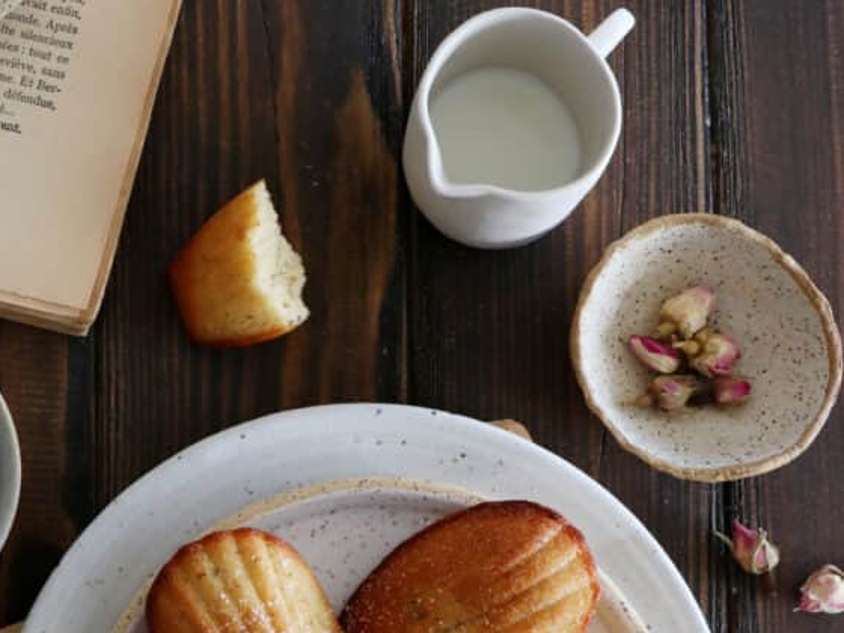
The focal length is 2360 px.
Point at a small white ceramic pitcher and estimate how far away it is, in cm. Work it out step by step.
Location: (556, 71)
Endpoints: (448, 235), (615, 11)
Apparent span = sqrt((615 - 448)**2 + (235 - 11)**2) = 279 px
True span ~ 8.0 cm
Depth = focal length * true span / apparent span = 2360 * 8.0 / 279 = 67.7 cm
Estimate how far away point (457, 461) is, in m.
0.67
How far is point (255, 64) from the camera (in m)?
0.71
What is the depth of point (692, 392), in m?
0.70
